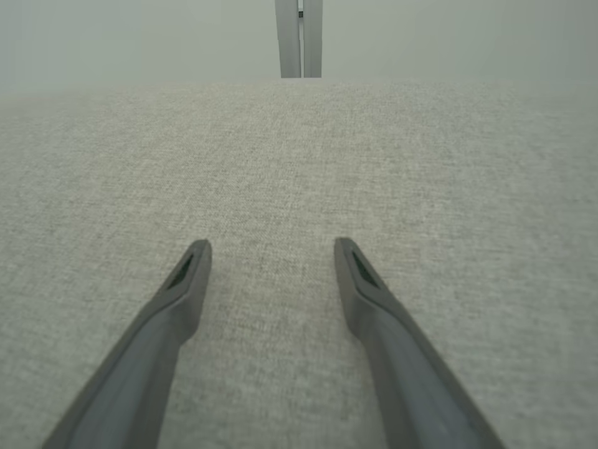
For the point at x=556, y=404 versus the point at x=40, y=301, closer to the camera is the point at x=556, y=404.
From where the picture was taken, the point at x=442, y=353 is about 87 millimetres away.
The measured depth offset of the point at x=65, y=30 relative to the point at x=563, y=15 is 116 millimetres.
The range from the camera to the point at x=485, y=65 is 514 millimetres.
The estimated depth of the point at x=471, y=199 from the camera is 130 millimetres.
